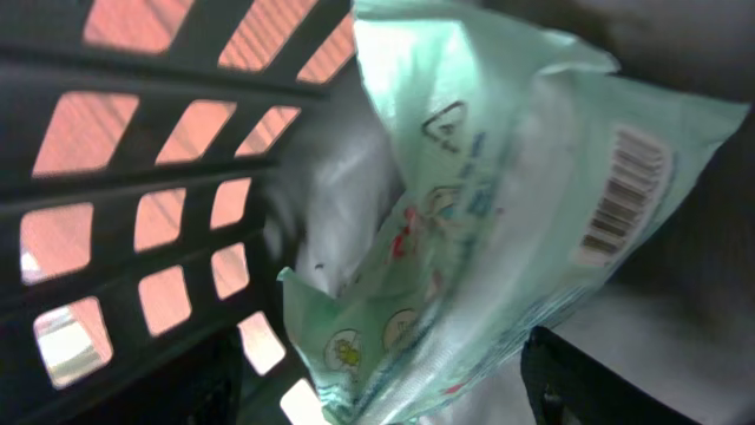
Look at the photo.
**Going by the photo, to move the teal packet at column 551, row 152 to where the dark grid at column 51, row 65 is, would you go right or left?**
left

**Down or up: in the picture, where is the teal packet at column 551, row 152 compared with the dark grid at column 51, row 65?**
down

